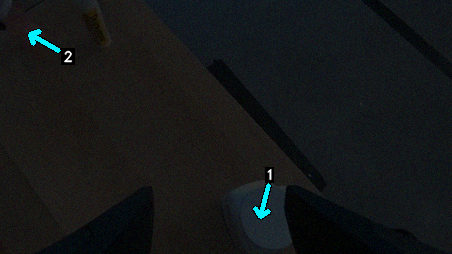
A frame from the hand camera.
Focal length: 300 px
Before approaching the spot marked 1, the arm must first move 30 mm right and 49 mm down.
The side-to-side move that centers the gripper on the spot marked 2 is 172 mm left.
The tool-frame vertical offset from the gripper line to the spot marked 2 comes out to 56 mm up.
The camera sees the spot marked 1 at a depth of 185 mm.
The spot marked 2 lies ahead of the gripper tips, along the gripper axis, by 214 mm.
